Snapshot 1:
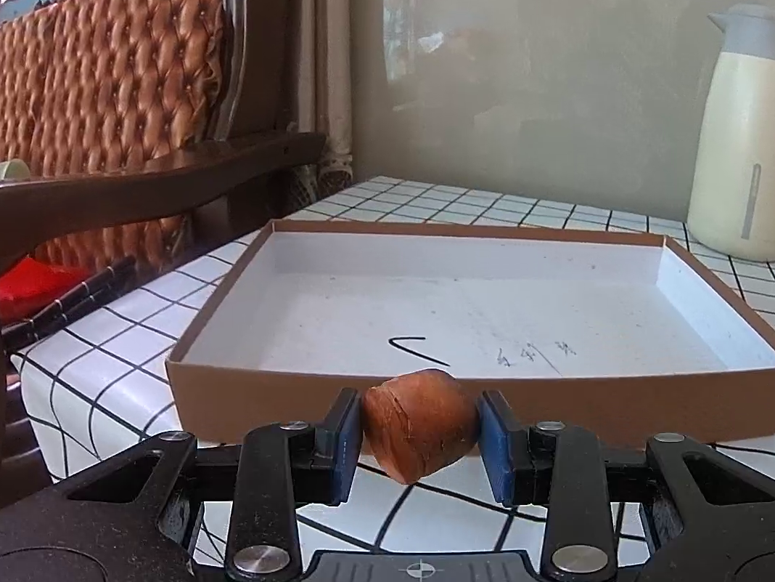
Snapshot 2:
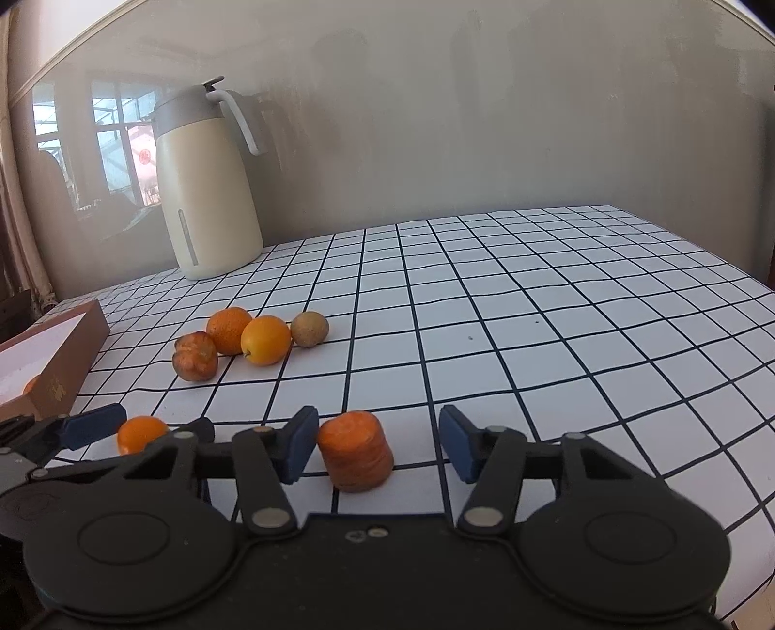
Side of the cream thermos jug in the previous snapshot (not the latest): right.
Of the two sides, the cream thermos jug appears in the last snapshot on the left.
